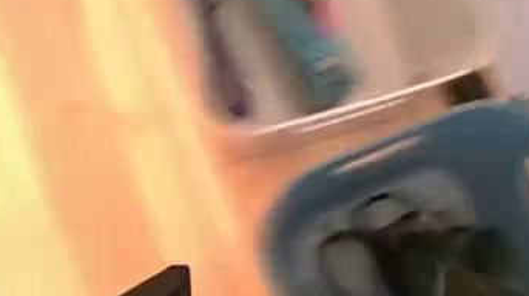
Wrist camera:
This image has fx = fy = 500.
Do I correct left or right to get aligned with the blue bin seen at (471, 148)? Right.
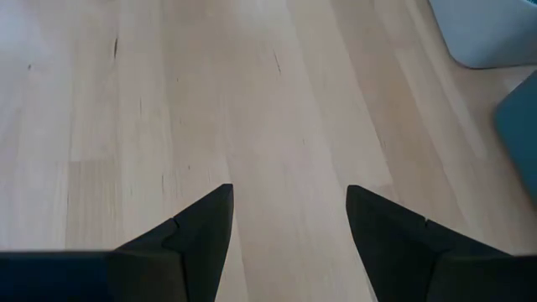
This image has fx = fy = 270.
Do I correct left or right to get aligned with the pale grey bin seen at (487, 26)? Right.
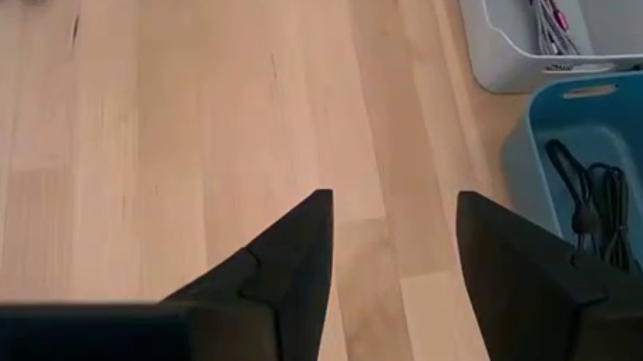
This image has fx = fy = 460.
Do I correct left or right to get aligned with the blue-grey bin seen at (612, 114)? Right.
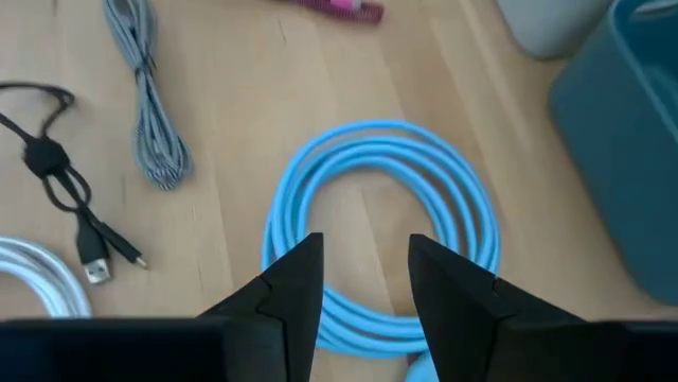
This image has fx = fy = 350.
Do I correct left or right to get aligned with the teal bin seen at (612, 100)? Right.
